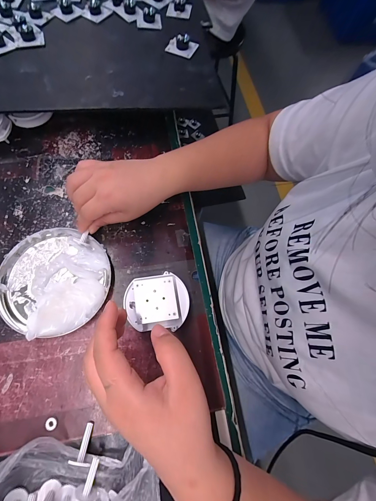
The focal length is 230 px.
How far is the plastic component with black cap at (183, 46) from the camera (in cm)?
37.6
